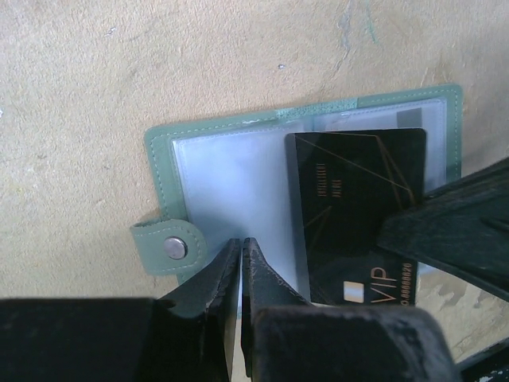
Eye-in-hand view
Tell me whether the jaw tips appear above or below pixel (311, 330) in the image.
above

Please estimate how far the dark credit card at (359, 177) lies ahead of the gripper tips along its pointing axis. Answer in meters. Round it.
about 0.01 m

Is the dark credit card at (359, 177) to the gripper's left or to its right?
right

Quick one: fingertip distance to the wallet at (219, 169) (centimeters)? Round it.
about 4 cm

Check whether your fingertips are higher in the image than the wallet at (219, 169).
no

